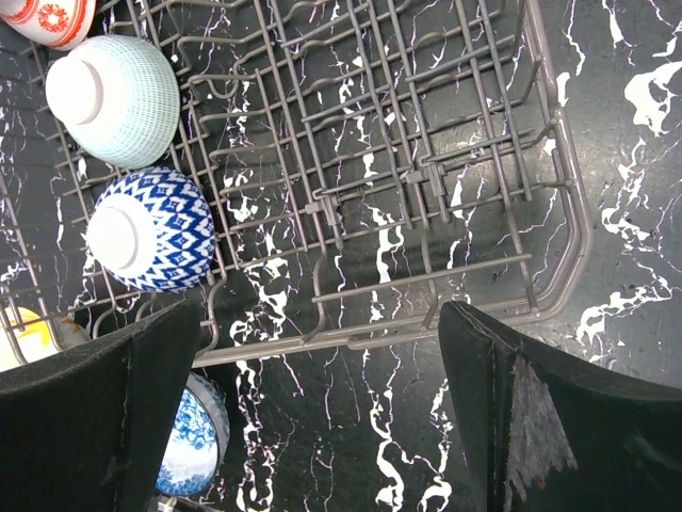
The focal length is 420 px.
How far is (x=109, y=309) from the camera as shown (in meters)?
0.419

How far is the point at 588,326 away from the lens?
0.951 ft

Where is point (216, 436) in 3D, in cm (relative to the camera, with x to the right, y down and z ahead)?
(-10.4, 14.7, 34.6)

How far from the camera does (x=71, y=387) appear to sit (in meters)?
0.075

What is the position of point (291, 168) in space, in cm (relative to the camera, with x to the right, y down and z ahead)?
(-4.1, -7.5, 34.4)

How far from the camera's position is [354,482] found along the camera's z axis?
0.375m

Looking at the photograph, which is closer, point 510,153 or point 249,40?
point 510,153

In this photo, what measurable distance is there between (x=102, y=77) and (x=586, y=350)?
1.350 ft

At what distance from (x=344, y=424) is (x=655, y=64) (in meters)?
0.344

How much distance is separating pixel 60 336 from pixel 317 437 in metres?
0.266

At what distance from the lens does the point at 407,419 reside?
34.7 cm

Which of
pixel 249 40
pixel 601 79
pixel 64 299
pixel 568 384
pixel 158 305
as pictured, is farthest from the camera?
pixel 64 299

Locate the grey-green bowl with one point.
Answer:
(117, 96)

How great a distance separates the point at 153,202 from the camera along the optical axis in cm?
32.9

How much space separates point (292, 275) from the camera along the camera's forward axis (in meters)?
0.360

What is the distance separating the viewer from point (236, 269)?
1.228 feet

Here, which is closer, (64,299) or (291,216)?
(291,216)

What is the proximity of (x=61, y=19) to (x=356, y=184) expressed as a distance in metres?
0.288
